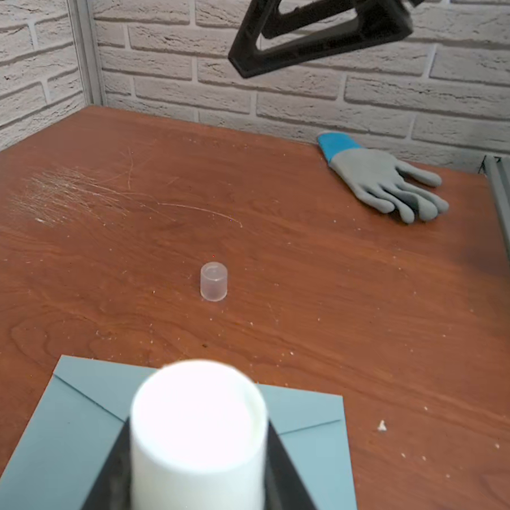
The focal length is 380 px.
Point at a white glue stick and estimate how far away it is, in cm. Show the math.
Pixel: (197, 446)
Opposite edges: (130, 448), (266, 449)
Size in the image = sqrt((266 - 130)^2 + (449 - 448)^2) = 136 px
True size: about 2.3 cm
Depth = focal length * true size / size in the image = 380 * 2.3 / 136 = 6.4 cm
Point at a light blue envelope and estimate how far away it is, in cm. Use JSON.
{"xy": [53, 446], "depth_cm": 26.1}
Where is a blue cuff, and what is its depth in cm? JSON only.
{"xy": [338, 146], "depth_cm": 59.4}
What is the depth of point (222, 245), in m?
0.432
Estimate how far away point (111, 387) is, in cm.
29.4
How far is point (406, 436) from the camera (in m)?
0.265
